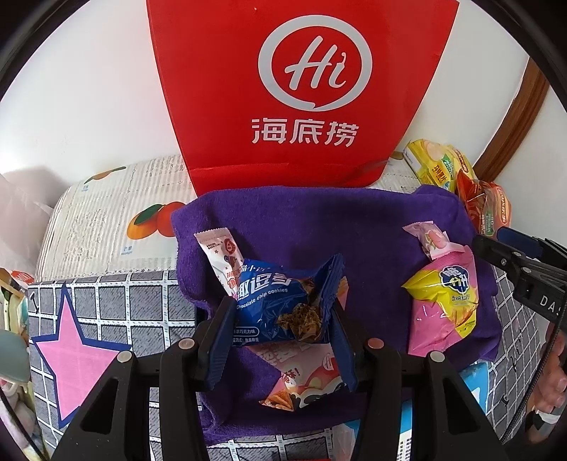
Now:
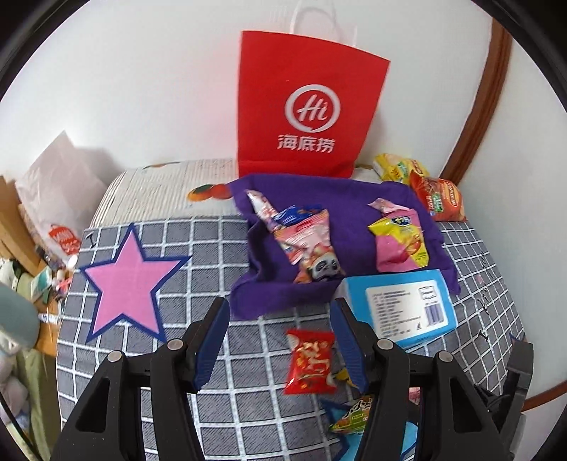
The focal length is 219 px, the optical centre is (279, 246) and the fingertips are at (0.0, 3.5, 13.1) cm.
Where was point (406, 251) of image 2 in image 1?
[454, 329]
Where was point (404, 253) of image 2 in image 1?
[450, 333]
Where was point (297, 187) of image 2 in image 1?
[290, 214]
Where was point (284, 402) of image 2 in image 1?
out of view
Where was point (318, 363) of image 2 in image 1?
out of view
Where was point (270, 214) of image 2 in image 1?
[237, 286]
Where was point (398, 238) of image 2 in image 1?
[447, 310]
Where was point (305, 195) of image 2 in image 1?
[304, 227]
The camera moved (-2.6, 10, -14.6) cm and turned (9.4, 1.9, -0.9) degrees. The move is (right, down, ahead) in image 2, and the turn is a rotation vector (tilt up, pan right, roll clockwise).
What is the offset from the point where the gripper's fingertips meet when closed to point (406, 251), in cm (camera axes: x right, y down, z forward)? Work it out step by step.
Same point in image 1: (454, 329)
Lens distortion: too large to triangulate
Depth by eye ≈ 28.8 cm
Right of the camera ≈ 19.1 cm
Down from the camera ≈ 0.9 cm
Offset = (right, down, depth) - fingertips = (19.1, 0.9, 28.8) - (0.0, 3.5, 13.1) = (19.1, -2.6, 15.7) cm
Between the fingers? no
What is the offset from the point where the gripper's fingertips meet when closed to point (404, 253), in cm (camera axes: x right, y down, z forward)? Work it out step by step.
Same point in image 1: (450, 333)
Lens distortion: too large to triangulate
Depth by eye ≈ 28.6 cm
Right of the camera ≈ 18.5 cm
Down from the camera ≈ 1.1 cm
Offset = (right, down, depth) - fingertips = (18.5, 1.1, 28.6) - (0.0, 3.5, 13.1) = (18.5, -2.4, 15.5) cm
Between the fingers? no
